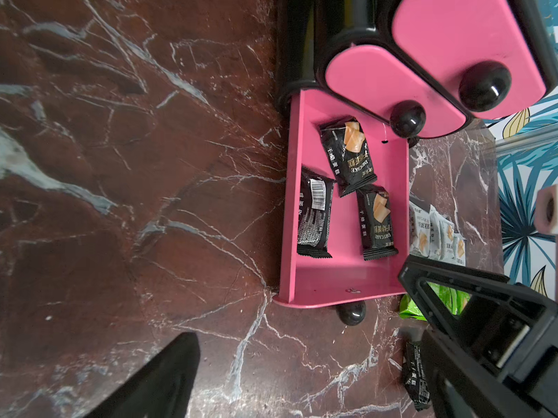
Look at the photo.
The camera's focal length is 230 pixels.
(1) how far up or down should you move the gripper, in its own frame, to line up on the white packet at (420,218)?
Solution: Down: 0.086 m.
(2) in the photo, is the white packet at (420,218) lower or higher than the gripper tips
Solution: Higher.
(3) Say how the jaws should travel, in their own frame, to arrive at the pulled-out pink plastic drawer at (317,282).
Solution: Right: 0.009 m; down: 0.078 m; forward: 0.113 m.
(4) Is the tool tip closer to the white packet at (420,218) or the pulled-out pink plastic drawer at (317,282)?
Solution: The pulled-out pink plastic drawer.
